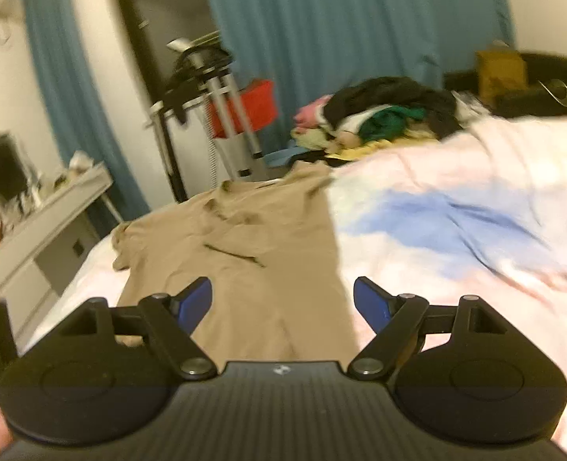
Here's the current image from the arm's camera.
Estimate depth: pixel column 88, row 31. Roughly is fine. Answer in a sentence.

Pixel column 88, row 31 is at a depth of 1217 mm.

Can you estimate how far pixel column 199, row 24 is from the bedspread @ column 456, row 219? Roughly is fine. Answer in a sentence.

The estimated distance from pixel column 199, row 24 to the bedspread @ column 456, row 219 is 1713 mm.

